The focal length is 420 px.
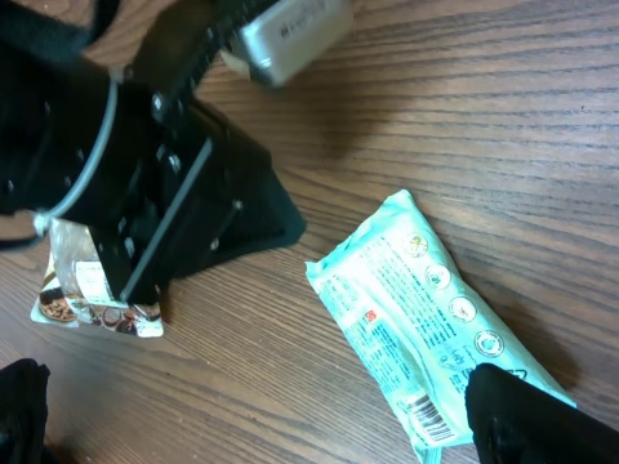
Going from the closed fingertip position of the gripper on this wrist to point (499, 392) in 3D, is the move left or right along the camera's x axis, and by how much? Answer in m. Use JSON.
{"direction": "right", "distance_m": 0.047}

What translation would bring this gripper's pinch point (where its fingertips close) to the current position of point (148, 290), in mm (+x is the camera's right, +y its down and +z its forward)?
(-43, -15, 39)

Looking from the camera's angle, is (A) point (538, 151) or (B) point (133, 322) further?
(B) point (133, 322)

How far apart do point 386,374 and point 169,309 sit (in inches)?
7.72

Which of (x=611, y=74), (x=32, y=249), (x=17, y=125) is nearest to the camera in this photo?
(x=17, y=125)

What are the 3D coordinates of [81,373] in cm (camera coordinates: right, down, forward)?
(-23.5, 14.6, 40.9)

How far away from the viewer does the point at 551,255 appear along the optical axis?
212 millimetres

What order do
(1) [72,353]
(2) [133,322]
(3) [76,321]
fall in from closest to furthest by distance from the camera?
(2) [133,322] < (3) [76,321] < (1) [72,353]

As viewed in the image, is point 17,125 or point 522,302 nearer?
point 17,125

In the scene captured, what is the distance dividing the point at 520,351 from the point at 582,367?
3.2 cm

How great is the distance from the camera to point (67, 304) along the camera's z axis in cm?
37.3

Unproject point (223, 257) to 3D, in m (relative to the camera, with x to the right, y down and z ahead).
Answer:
(-0.039, 0.011, 0.186)

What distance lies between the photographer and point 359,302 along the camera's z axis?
234 millimetres

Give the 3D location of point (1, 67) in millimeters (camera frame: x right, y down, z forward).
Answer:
(-81, -44, 102)

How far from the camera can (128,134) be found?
0.422ft

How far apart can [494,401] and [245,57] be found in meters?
0.121

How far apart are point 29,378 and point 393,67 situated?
9.08 inches

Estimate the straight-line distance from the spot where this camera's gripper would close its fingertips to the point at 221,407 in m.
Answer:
0.252

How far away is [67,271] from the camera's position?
1.140ft

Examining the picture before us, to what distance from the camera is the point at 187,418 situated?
1.102 ft

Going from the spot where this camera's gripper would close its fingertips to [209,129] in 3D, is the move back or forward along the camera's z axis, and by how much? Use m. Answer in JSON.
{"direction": "forward", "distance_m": 0.031}

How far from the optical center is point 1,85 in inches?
4.01

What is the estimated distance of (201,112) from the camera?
138 millimetres

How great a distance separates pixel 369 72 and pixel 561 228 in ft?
0.432

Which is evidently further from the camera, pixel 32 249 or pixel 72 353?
pixel 32 249

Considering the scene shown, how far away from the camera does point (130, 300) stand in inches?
5.18
